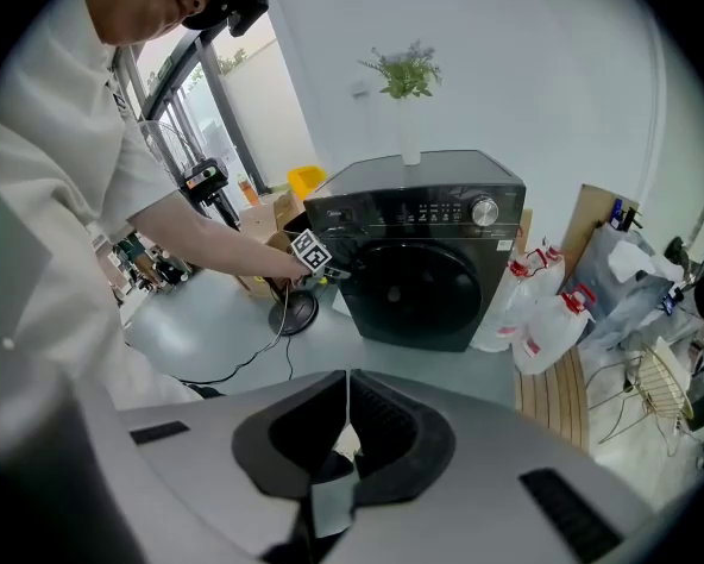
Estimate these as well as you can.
* **camera range to the door at pixel <421, 284>:** 56.0 cm
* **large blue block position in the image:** Large blue block not found
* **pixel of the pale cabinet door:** Can't see any pale cabinet door
